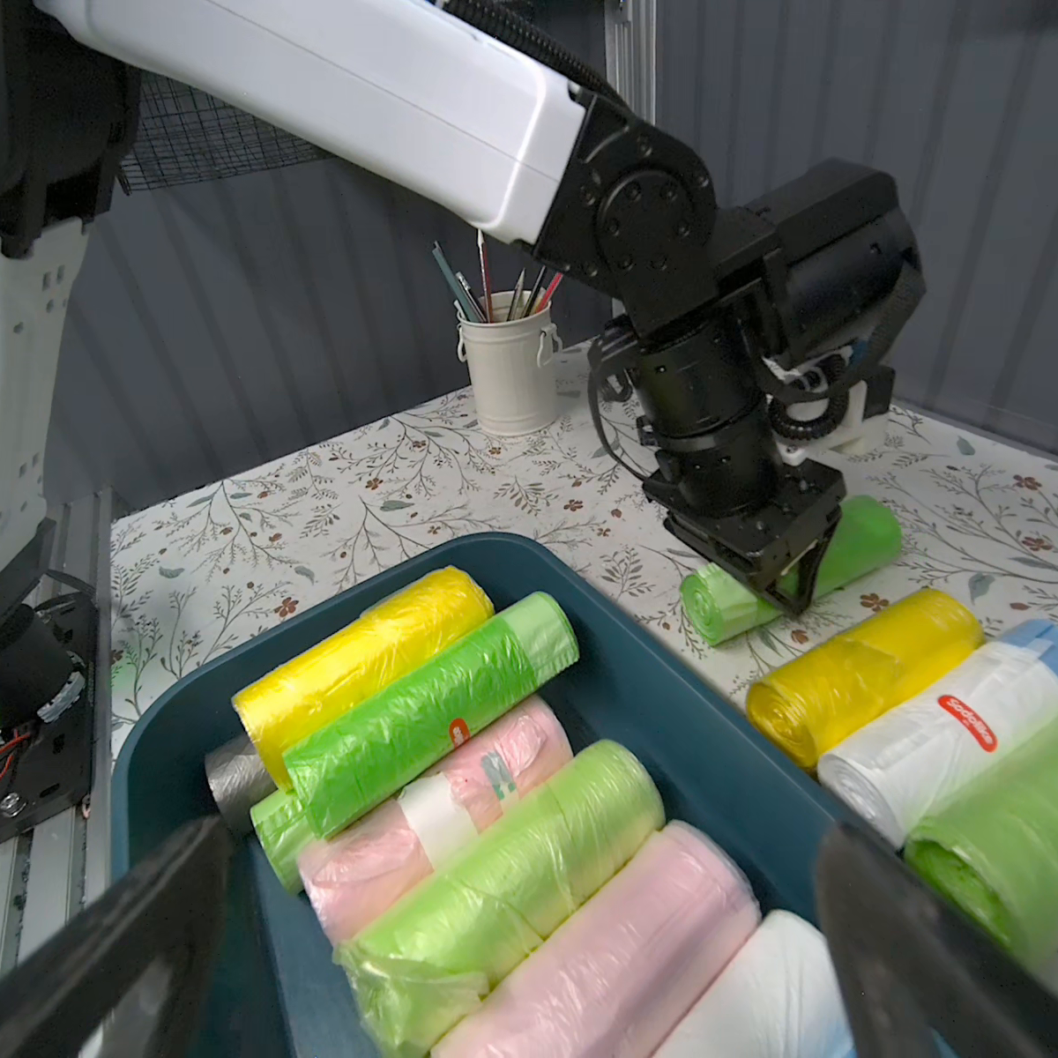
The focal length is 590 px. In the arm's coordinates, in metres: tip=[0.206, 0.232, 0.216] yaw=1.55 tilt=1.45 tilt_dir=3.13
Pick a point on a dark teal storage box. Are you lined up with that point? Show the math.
Dark teal storage box: pixel (620, 659)
Spot straight below the gripper: below the image
Error right in the image ≈ 0.033 m
Error up in the image ≈ 0.175 m
Image right, in the arm's axes = (cos(yaw), sin(yaw)) = (cos(1.55), sin(1.55)) = (0.021, 1.000)
Image up, in the arm's axes = (-sin(yaw), cos(yaw)) = (-1.000, 0.021)
Move = error right * image right + error up * image up = 0.033 * (0.021, 1.000) + 0.175 * (-1.000, 0.021) = (-0.174, 0.037) m
Target = tip + move = (0.206, 0.232) + (-0.174, 0.037) = (0.032, 0.269) m
Length of the move = sqrt((-0.174)^2 + 0.037^2) = 0.178 m
Lined up (within 0.02 m)? 0.178 >= 0.02, so no
